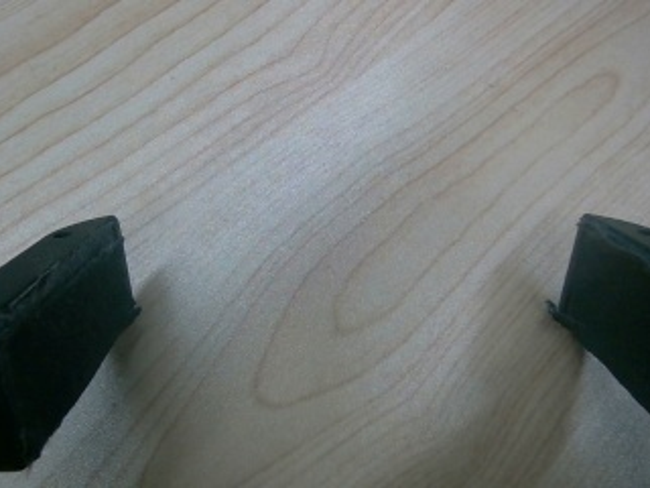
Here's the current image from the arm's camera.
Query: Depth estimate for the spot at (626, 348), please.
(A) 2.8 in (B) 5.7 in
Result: A
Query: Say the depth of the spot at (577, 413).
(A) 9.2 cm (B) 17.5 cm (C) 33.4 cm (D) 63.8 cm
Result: A
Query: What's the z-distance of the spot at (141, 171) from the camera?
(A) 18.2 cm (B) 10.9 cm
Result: B
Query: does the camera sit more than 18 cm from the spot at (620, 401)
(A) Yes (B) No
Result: B
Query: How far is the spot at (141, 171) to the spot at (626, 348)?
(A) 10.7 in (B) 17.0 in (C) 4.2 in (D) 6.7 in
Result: C
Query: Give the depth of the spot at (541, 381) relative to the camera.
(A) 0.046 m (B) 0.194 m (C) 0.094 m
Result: C
